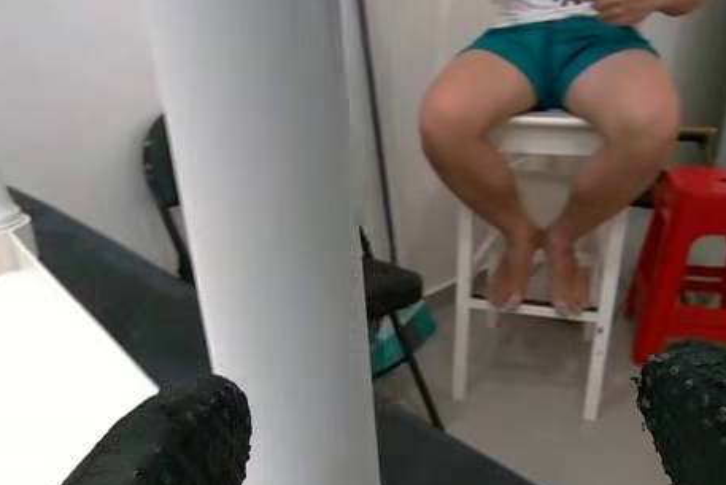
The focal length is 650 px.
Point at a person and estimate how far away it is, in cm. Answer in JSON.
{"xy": [566, 59], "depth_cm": 103.2}
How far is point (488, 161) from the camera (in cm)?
110.8
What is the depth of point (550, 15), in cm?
102.5
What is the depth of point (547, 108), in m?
1.091
